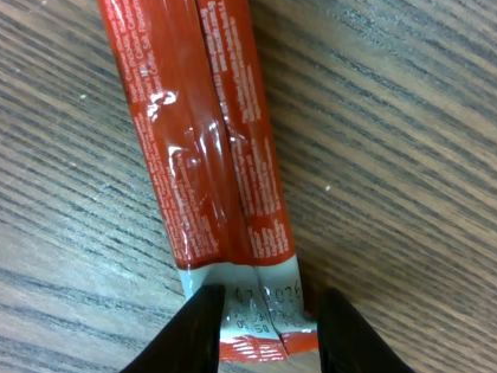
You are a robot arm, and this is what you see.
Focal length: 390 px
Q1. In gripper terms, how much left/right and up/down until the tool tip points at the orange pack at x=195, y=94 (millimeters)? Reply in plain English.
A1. Needs 16 millimeters to the left and 51 millimeters up to point at the orange pack at x=195, y=94.

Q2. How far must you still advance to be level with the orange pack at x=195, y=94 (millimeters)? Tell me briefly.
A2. I'd say 7 millimeters.

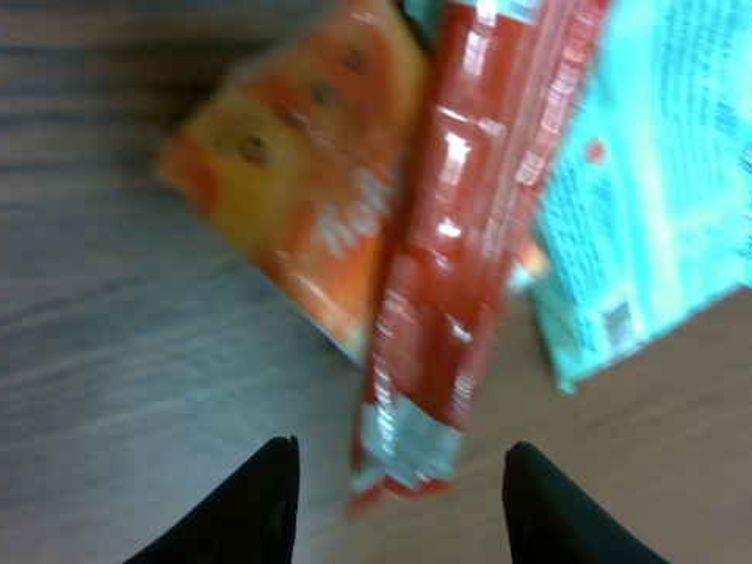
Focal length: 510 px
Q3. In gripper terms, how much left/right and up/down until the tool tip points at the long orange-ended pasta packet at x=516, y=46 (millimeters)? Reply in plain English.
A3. Needs 19 millimeters to the right and 72 millimeters up to point at the long orange-ended pasta packet at x=516, y=46.

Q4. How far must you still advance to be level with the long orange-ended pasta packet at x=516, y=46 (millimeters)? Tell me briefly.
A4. I'd say 26 millimeters.

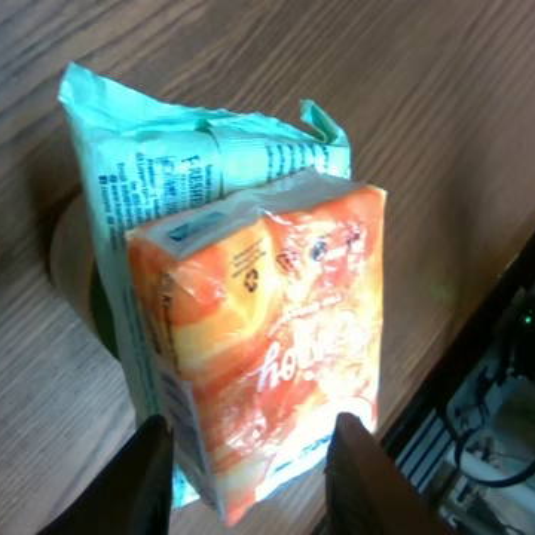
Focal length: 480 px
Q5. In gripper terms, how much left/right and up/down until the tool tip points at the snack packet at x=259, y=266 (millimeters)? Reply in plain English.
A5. Needs 4 millimeters to the right and 31 millimeters up to point at the snack packet at x=259, y=266.

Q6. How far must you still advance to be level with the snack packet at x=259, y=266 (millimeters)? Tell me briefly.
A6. I'd say 15 millimeters.

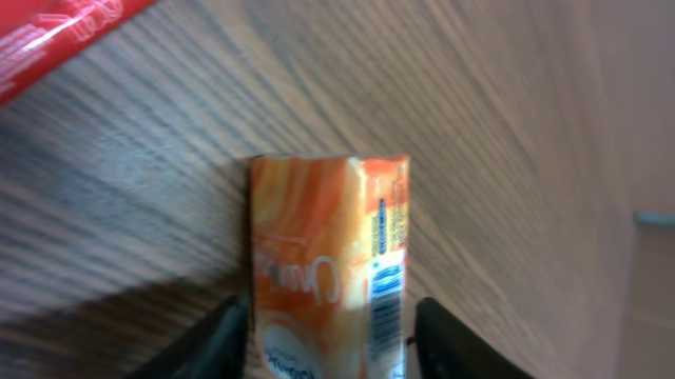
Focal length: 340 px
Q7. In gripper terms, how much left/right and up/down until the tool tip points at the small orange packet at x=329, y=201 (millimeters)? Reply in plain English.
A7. Needs 1 millimeter to the left and 33 millimeters up to point at the small orange packet at x=329, y=201.

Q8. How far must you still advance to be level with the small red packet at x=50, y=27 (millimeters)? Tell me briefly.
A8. I'd say 12 millimeters.

